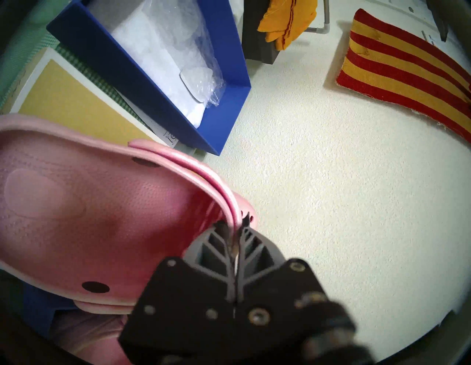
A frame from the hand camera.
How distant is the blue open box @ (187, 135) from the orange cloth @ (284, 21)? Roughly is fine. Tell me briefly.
Just about 276 mm.
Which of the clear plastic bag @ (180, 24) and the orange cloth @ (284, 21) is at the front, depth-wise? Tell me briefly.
The clear plastic bag, I think.
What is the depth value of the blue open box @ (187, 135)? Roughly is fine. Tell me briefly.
Somewhere near 293 mm.
